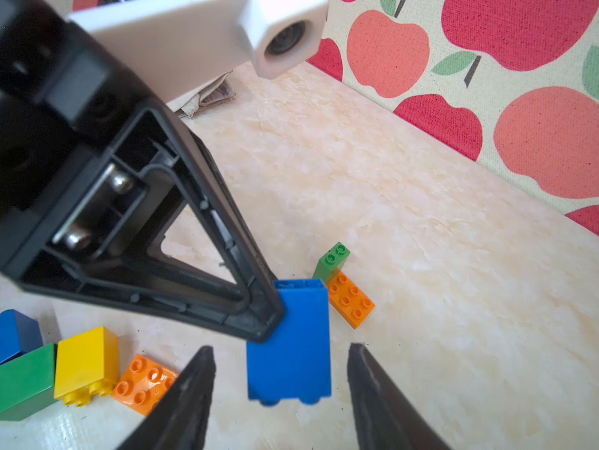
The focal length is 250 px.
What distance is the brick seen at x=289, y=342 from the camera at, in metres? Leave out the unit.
0.090
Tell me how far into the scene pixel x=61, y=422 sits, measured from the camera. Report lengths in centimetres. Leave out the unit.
18.4
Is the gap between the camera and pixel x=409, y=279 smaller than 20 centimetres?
No.
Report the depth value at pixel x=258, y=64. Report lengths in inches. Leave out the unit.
4.0
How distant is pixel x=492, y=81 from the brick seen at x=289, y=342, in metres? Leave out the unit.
0.554
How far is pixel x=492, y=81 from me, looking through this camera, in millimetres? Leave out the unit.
448
